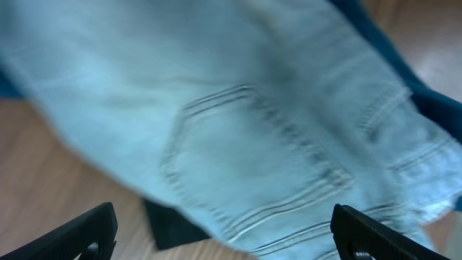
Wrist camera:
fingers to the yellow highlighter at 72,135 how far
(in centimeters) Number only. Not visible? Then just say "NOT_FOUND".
NOT_FOUND
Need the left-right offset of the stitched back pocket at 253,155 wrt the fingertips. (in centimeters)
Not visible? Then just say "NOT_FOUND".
right: 2.1
